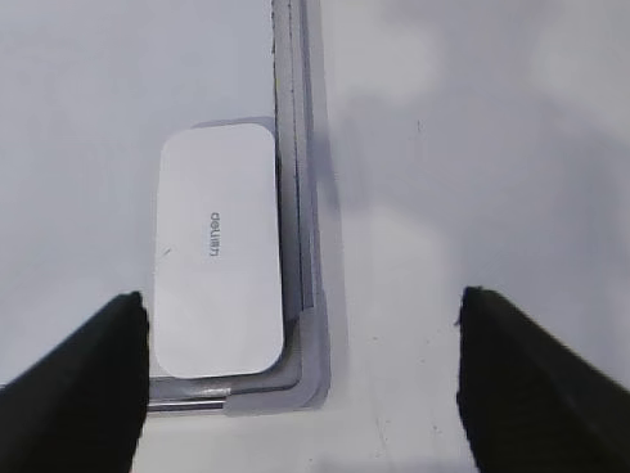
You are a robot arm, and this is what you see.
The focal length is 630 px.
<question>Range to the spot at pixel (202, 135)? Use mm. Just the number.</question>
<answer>336</answer>
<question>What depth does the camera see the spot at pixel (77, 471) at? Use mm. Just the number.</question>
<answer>91</answer>
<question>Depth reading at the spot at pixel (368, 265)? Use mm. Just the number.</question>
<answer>338</answer>
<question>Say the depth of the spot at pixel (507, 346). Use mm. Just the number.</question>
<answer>97</answer>
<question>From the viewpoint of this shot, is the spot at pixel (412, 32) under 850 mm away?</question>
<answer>yep</answer>
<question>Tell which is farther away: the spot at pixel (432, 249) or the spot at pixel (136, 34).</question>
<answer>spot at pixel (136, 34)</answer>
